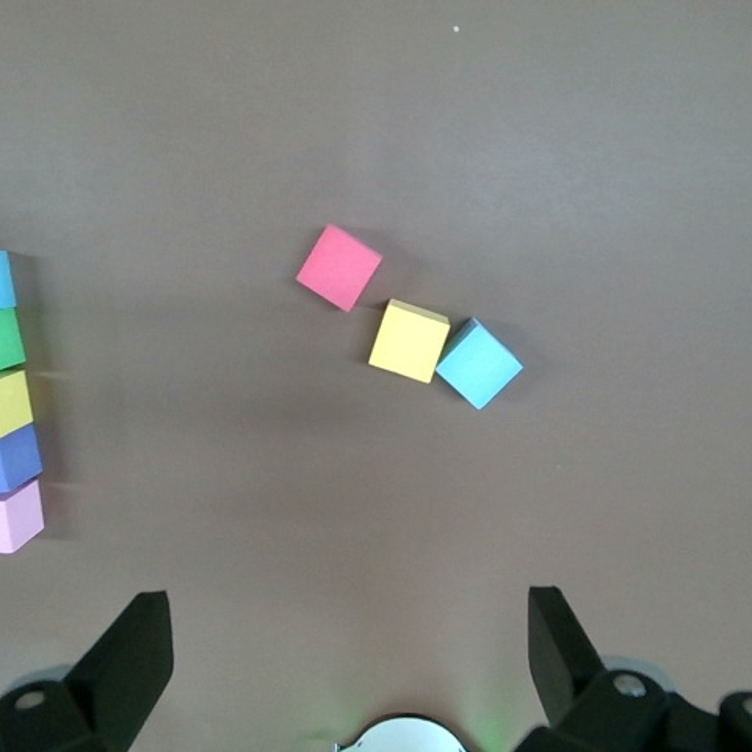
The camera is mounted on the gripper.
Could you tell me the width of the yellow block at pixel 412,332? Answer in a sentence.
The real width of the yellow block at pixel 412,332 is roughly 61 mm.

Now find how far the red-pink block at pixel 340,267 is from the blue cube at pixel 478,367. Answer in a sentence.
The blue cube at pixel 478,367 and the red-pink block at pixel 340,267 sit about 161 mm from each other.

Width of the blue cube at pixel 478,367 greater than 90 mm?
Nope

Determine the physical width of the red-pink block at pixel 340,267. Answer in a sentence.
The red-pink block at pixel 340,267 has a width of 58 mm.

